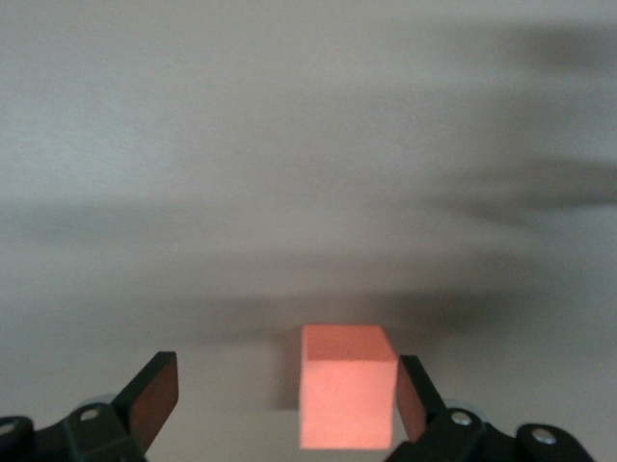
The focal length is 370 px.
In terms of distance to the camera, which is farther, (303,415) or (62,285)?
(62,285)

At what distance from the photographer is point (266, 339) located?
0.952 ft

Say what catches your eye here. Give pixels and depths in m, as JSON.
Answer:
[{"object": "orange block", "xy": [347, 397], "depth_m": 0.237}]

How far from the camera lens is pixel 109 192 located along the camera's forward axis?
0.271 meters

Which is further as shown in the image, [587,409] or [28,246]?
[587,409]

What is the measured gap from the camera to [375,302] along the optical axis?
288mm

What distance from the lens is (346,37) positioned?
0.259m

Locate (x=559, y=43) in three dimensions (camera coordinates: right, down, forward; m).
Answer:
(0.177, -0.137, 0.264)

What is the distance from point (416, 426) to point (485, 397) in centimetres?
22.0

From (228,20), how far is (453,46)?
158mm

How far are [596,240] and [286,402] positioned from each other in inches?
10.77

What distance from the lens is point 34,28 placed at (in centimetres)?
25.4

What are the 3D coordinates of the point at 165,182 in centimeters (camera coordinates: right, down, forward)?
(-10.6, -3.8, 27.1)

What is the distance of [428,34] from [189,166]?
19.4 centimetres

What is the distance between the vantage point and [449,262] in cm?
28.5

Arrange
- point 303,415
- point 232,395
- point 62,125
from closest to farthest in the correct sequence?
point 303,415, point 62,125, point 232,395

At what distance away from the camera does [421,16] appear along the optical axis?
259 mm

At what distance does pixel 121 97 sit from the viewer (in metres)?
0.262
